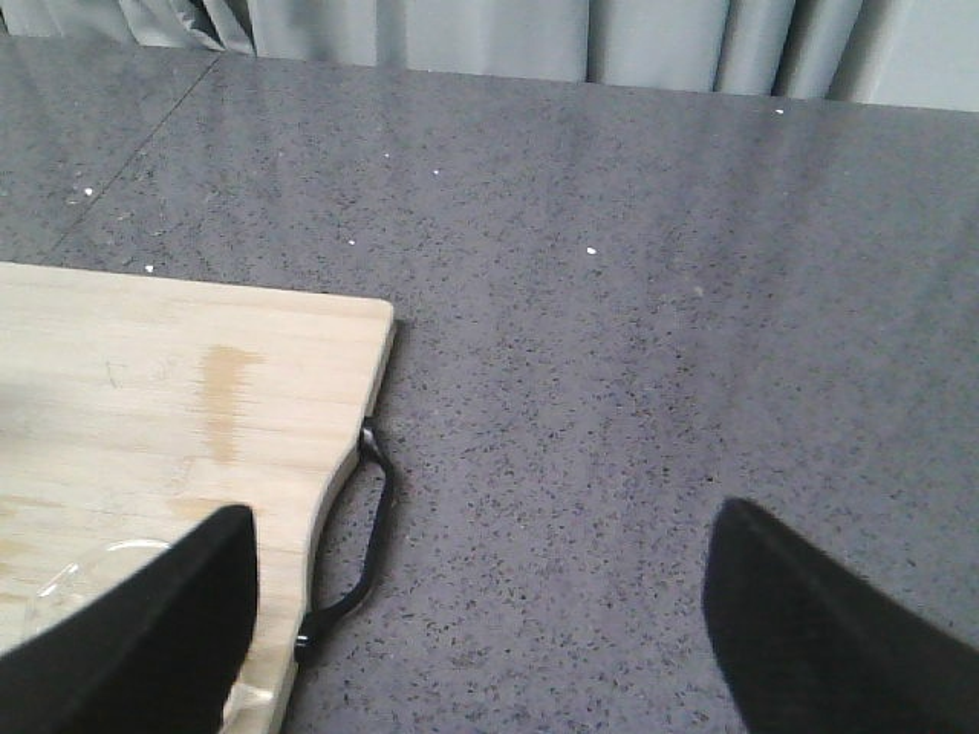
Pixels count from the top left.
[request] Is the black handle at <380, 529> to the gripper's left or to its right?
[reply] Confirmed: left.
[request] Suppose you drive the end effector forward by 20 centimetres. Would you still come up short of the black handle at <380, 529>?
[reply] no
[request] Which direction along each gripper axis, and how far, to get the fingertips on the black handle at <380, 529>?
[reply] Go 4.7 centimetres left, 11.0 centimetres down and 17.0 centimetres forward.
